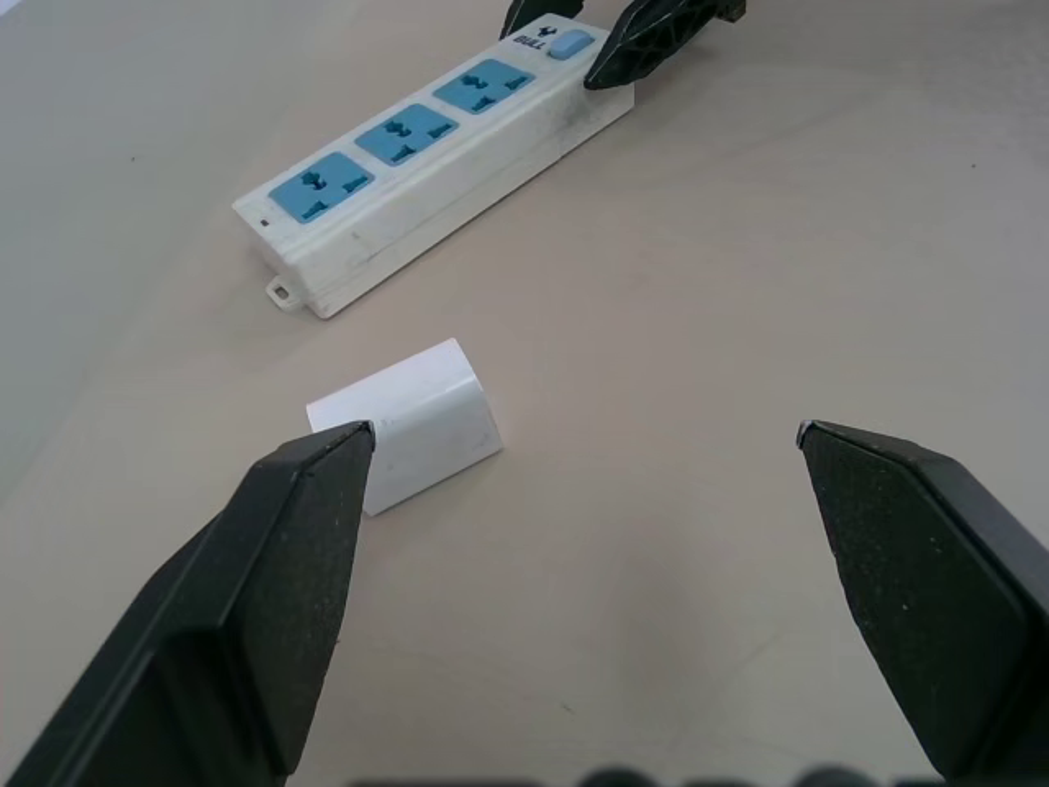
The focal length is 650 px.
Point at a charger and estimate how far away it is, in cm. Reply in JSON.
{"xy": [408, 423], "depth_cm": 17.1}
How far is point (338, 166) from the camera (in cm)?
26.0
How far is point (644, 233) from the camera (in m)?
0.253
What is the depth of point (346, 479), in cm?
9.1
